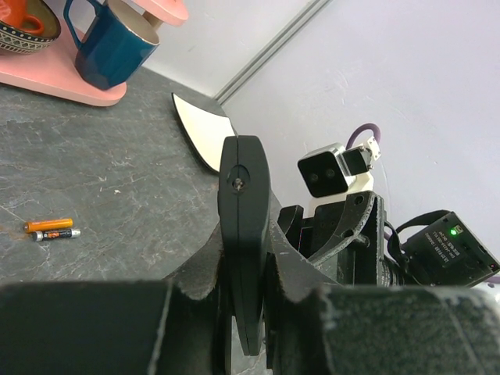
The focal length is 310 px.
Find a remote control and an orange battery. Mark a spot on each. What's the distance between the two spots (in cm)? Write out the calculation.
Remote control: pixel (243, 196), depth ≈ 8.2 cm
Orange battery: pixel (49, 225), depth ≈ 30.4 cm
Offset in the image plane ≈ 20.6 cm
Depth offset = 30.4 - 8.2 = 22.2 cm
Total distance = sqrt(offset in the image plane^2 + depth offset^2) = sqrt(20.6^2 + 22.2^2) = 30.3 cm
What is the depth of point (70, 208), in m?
0.344
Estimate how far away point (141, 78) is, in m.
0.658
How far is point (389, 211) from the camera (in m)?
0.751
